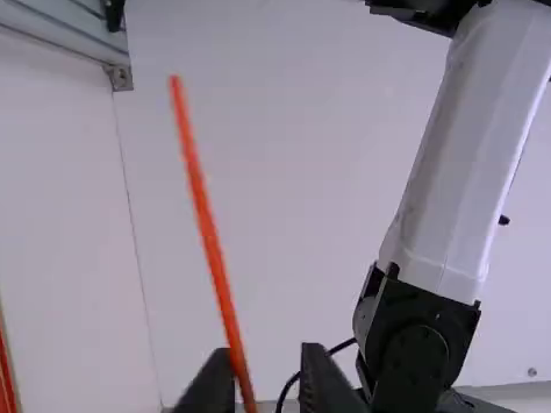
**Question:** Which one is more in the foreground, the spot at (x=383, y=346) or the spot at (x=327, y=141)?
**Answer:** The spot at (x=383, y=346)

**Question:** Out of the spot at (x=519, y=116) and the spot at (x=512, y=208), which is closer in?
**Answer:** The spot at (x=519, y=116)

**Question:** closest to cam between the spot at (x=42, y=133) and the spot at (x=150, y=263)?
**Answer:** The spot at (x=42, y=133)

